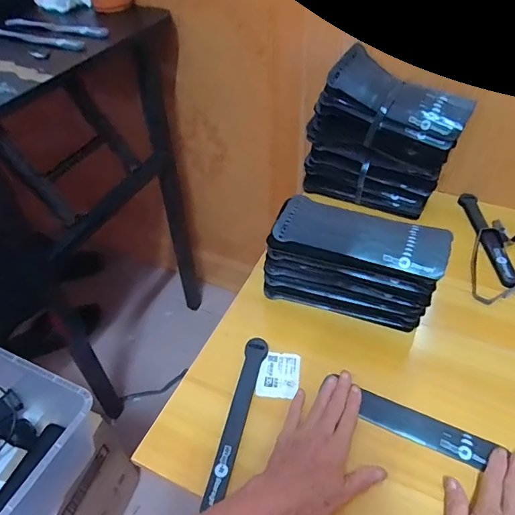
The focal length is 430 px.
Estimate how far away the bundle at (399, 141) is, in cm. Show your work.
Edges: (372, 57), (305, 191)
True size ≈ 23.7 cm
Size in pixels = √((372 − 305)² + (191 − 57)²) = 150 px
Distance from the camera = focal length × true size ÷ size in pixels = 430 × 23.7 ÷ 150 = 67.9 cm
